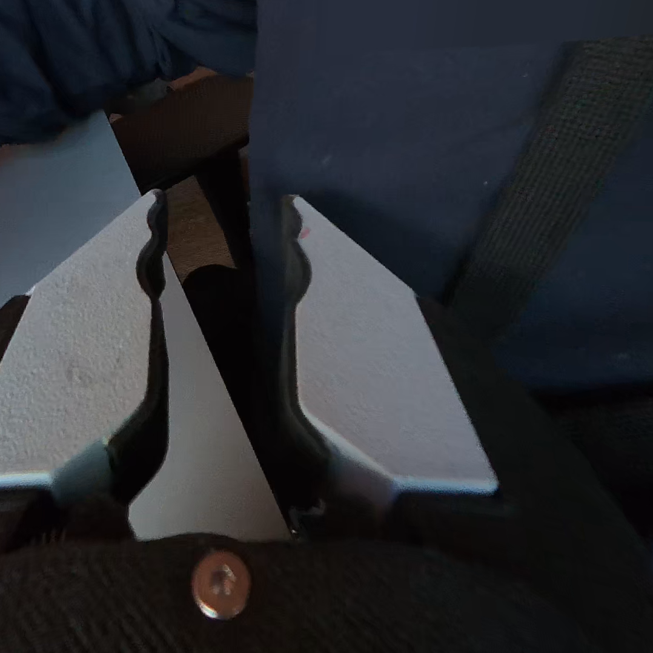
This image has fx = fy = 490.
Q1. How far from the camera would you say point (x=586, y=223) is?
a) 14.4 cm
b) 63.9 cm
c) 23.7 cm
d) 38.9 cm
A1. a)

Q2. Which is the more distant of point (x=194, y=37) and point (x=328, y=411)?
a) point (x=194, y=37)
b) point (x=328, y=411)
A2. a)

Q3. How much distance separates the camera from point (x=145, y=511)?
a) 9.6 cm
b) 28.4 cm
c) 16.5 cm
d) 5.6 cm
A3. c)

